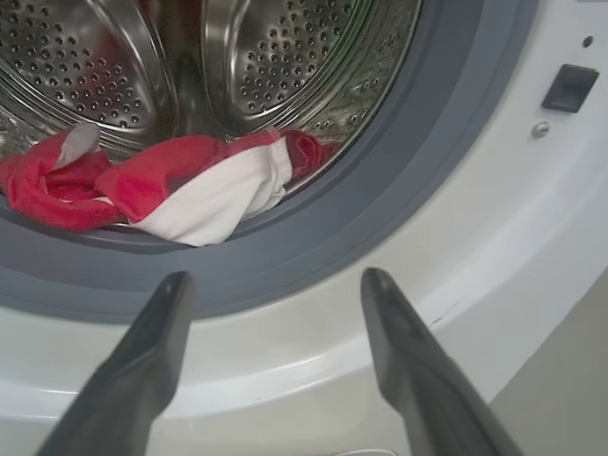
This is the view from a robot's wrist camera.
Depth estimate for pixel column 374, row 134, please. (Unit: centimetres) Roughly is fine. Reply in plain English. The range from the camera to pixel column 374, row 134 is 25 centimetres.
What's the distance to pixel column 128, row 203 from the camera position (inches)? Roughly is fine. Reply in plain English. Pixel column 128, row 203 appears at a camera distance of 11 inches.
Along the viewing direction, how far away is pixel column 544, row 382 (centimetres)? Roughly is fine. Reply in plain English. Measured from the camera, pixel column 544, row 382 is 67 centimetres away.
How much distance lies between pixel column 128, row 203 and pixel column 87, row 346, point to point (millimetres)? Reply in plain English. The real-world distance between pixel column 128, row 203 and pixel column 87, row 346 is approximately 91 millimetres.
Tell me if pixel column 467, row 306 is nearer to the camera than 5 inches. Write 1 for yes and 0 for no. 0
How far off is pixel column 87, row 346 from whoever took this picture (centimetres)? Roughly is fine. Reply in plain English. In this image, the depth of pixel column 87, row 346 is roughly 25 centimetres.
